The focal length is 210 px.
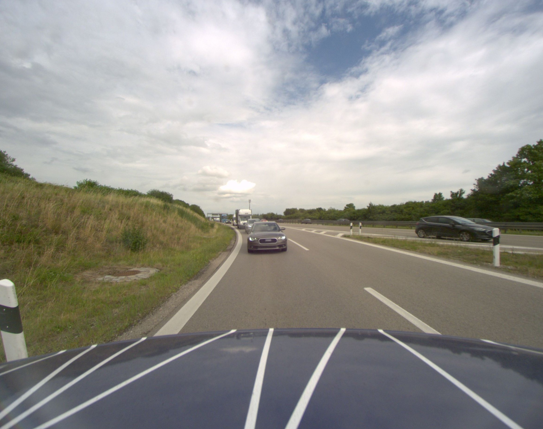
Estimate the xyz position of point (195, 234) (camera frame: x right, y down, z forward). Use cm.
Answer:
(-717, 193, 1985)

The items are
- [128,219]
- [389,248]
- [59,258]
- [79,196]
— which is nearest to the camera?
[59,258]

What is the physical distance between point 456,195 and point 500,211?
8.49 meters

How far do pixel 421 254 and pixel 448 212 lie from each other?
132 ft

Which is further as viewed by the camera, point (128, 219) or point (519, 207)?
point (519, 207)

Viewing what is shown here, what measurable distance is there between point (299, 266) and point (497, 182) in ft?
136

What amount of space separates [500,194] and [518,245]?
29.9 meters

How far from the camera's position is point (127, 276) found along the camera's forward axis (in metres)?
6.79

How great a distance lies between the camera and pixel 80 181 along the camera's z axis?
35.9 metres

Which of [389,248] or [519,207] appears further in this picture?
[519,207]

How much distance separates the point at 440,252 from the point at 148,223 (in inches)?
662

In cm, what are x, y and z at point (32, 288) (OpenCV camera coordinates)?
(-542, 169, 474)

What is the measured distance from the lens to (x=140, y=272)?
7300 millimetres

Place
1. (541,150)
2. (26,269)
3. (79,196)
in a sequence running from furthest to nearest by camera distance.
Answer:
(541,150)
(79,196)
(26,269)

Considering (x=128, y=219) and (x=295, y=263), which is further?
(x=128, y=219)

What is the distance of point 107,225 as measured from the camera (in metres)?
10.7

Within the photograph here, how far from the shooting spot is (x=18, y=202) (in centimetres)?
801

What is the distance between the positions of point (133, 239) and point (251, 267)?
6.14 m

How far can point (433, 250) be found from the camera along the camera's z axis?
9.50 m

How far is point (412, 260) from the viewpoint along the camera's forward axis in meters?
7.78

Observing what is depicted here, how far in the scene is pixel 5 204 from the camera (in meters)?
7.41

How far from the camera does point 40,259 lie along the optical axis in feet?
20.1

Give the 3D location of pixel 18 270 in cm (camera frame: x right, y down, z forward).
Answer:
(-615, 136, 511)
